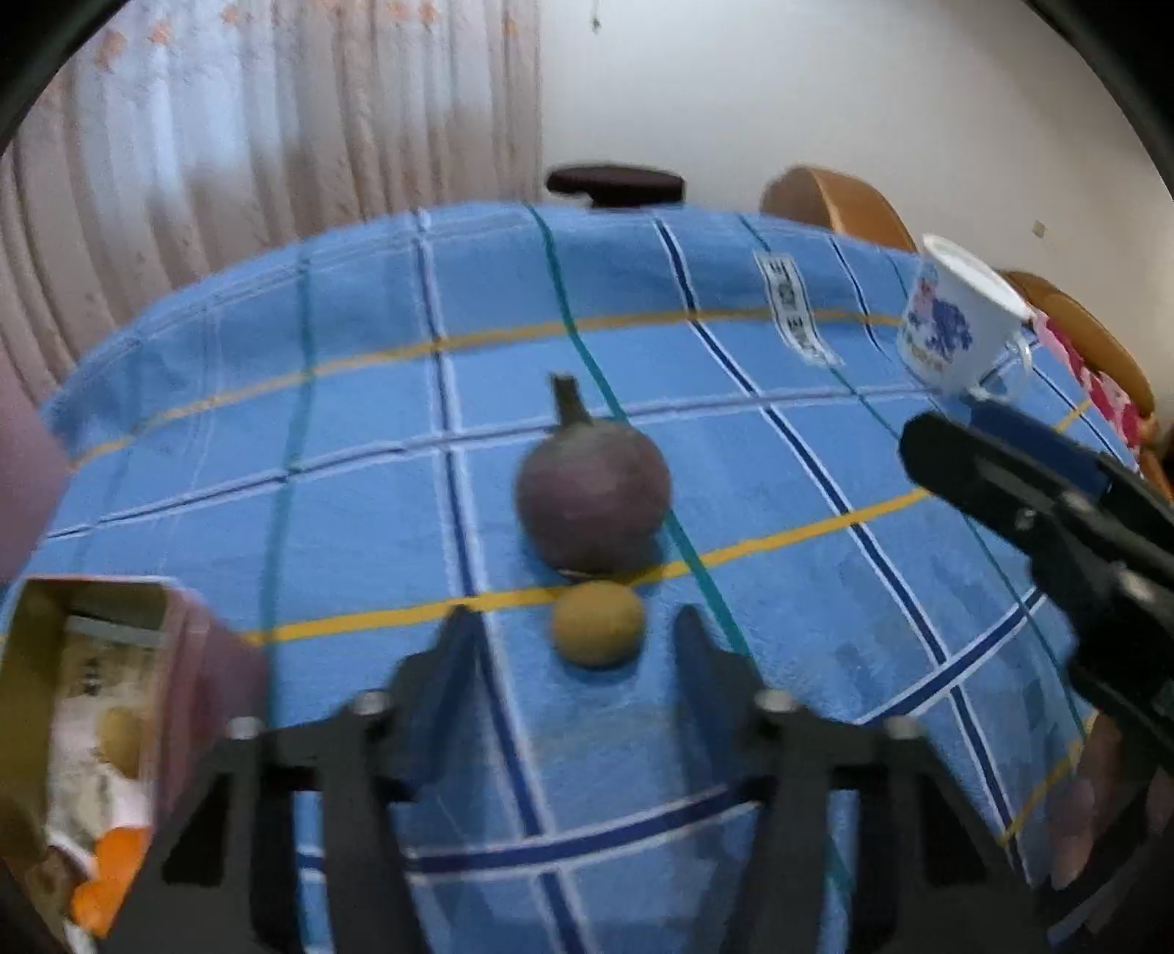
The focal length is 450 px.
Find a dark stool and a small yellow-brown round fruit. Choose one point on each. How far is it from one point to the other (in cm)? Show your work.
Dark stool: at (613, 187), depth ≈ 147.4 cm
Small yellow-brown round fruit: at (596, 621), depth ≈ 11.8 cm
Offset across the image ≈ 130.1 cm
Depth offset = 147.4 − 11.8 = 135.6 cm
Total distance = √(offset across the image² + depth offset²) = √(130.1² + 135.6²) = 187.9 cm
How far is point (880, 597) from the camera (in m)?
0.138
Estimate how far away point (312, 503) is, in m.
0.164
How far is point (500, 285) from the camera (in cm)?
23.4
